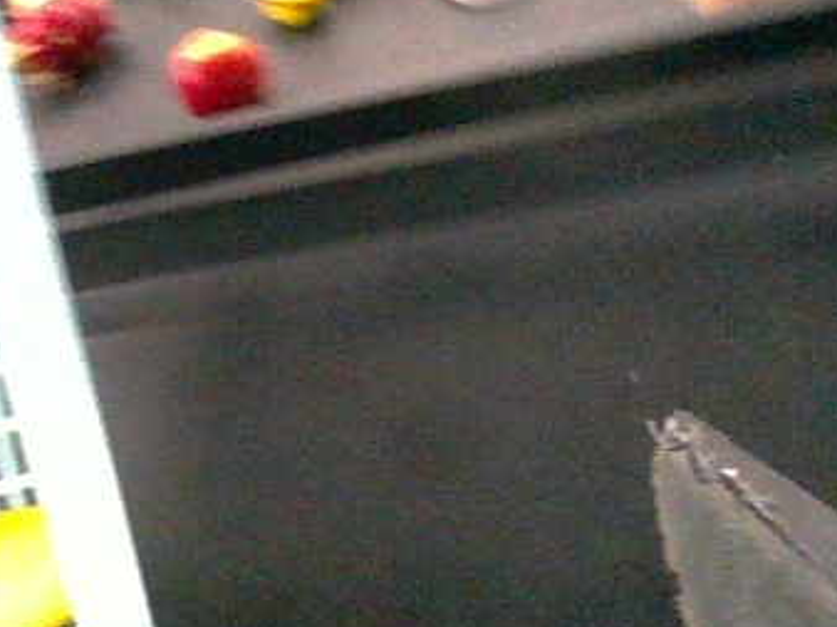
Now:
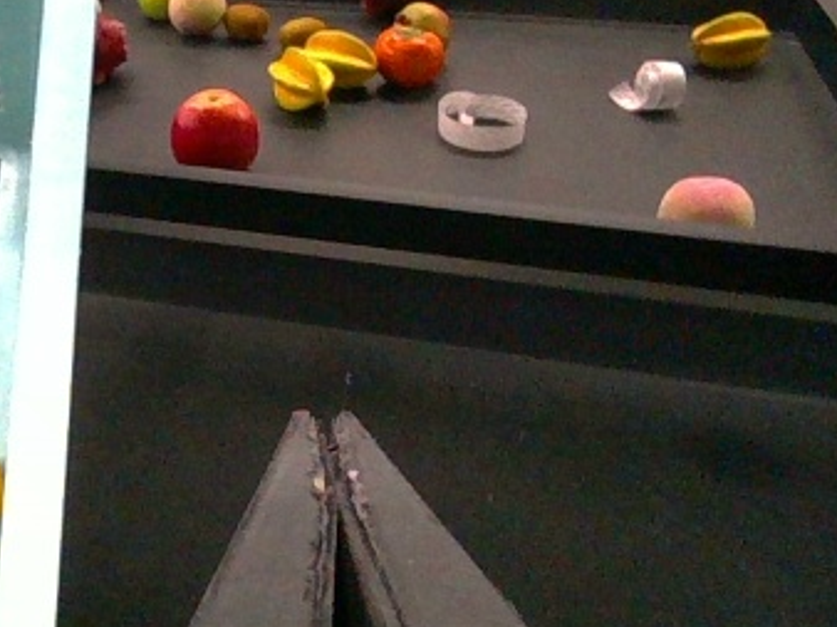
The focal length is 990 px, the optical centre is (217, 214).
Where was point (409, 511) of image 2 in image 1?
on the gripper
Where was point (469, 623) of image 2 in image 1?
on the gripper
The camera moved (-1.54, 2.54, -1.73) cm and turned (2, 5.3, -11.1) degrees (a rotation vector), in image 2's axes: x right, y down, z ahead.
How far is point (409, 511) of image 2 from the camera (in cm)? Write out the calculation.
In image 1: it moves with the camera, so can't triangulate
Depth by eye ≈ 8.2 cm
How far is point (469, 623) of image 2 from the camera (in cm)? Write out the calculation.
In image 1: it moves with the camera, so can't triangulate
Depth by eye ≈ 7.0 cm
